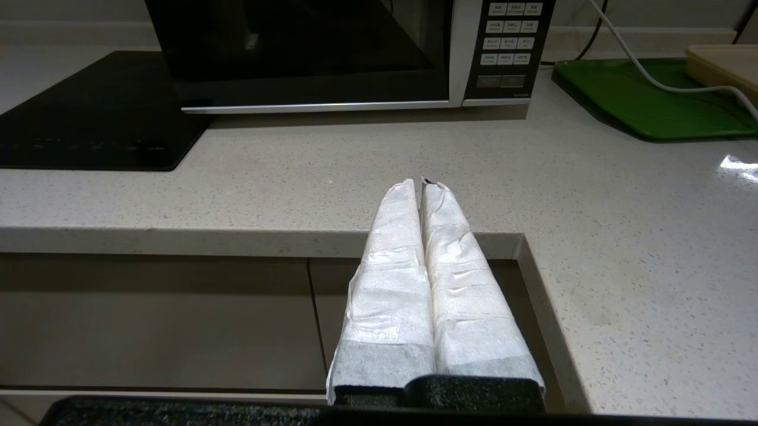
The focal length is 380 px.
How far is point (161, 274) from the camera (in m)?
0.449
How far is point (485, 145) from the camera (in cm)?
51.5
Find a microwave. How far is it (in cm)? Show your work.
Location: (264, 55)
Opposite edges: (164, 57), (540, 57)
Apparent span = 540 - 164 = 376 px
True span ≈ 48.6 cm
Distance = focal length * true span / apparent span = 380 * 48.6 / 376 = 49.1 cm
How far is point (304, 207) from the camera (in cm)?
41.2
